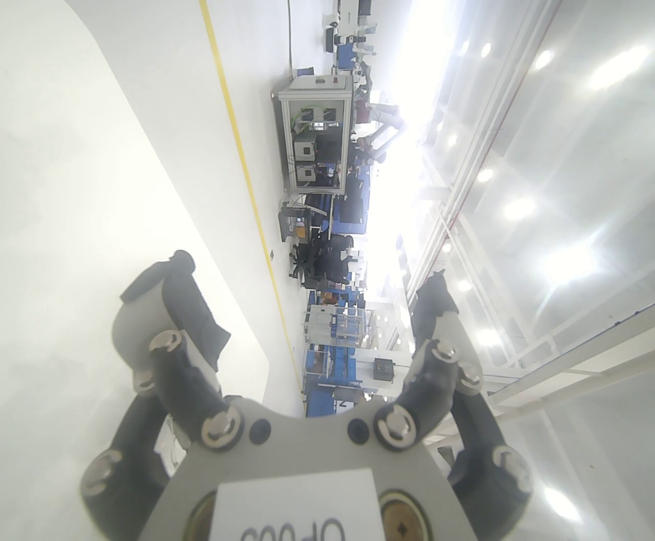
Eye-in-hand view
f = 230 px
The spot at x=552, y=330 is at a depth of 161.0 inches.
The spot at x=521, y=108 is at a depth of 188.1 inches.
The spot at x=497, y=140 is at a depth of 209.7 inches.
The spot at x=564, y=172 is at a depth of 154.9 inches.
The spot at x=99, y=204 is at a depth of 9.4 inches.
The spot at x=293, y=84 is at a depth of 108.7 inches.
